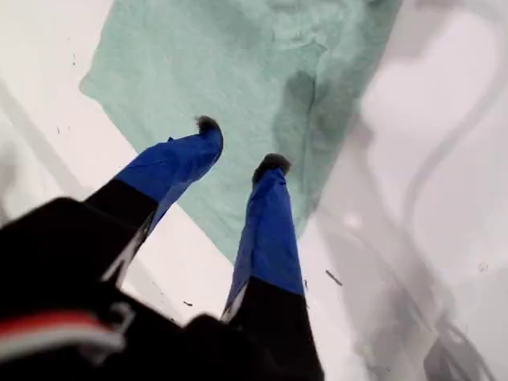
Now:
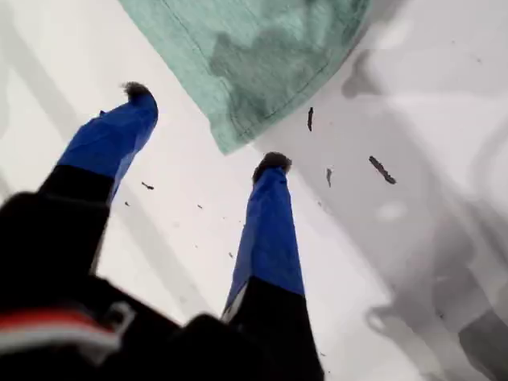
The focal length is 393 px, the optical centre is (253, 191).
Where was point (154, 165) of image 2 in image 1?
[189, 285]
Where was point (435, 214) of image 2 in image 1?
[367, 300]
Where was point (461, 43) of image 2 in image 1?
[360, 210]
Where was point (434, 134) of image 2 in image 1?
[357, 254]
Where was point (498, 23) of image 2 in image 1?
[374, 201]
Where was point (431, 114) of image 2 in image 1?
[353, 244]
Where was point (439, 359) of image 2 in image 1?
out of view
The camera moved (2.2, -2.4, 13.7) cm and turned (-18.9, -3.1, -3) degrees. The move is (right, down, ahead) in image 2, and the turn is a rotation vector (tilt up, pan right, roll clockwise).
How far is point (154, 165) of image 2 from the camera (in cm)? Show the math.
Same point in image 1: (189, 285)
Lens distortion: small
Corrected for the turn = (189, 285) rotated by (18.9, 3.1, 3) degrees = (211, 151)
Disparity in x = 211 - 154 = 57 px
Pixels from centre = 211 - 253 = -42 px
Depth = (focal length × move right - pixels from centre × move ahead) / disparity = (393 × 2.2 - (-42) × 13.7) / 57 = (864.6 - (-575.4)) / 57 = 1440 / 57 = 25.3 cm
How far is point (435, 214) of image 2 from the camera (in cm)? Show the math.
Same point in image 1: (367, 300)
Lens distortion: small
Corrected for the turn = (367, 300) rotated by (18.9, 3.1, 3) degrees = (383, 175)
Disparity in x = 383 - 435 = -52 px
Pixels from centre = 383 - 253 = 130 px
Depth = (focal length × move right - pixels from centre × move ahead) / disparity = (393 × 2.2 - 130 × 13.7) / (-52) = (864.6 - 1781) / (-52) = -916.4 / (-52) = 17.6 cm
